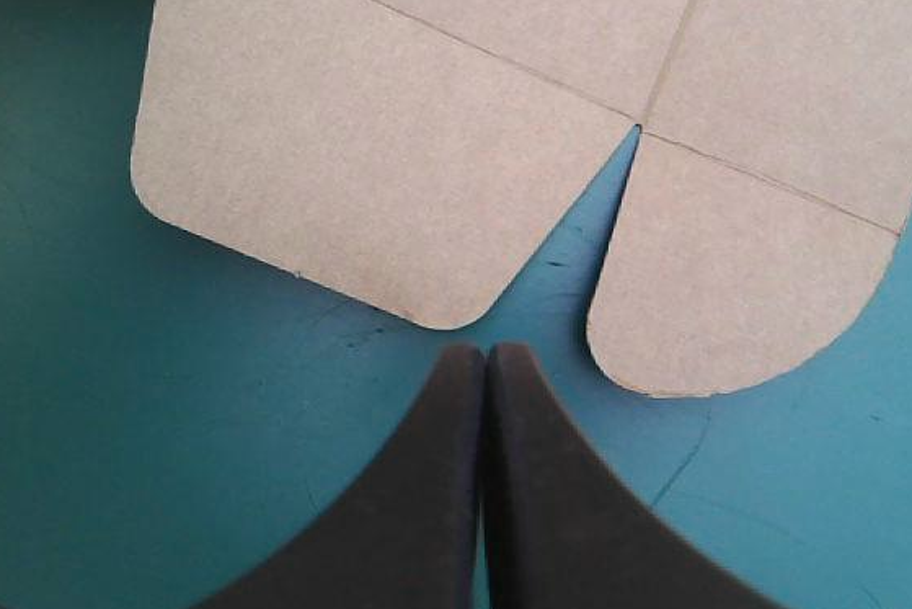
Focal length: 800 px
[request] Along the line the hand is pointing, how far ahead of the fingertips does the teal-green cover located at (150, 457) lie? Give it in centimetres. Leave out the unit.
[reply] 12.9
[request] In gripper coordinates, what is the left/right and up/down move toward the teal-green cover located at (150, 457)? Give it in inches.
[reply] 4.5 left and 4.5 down
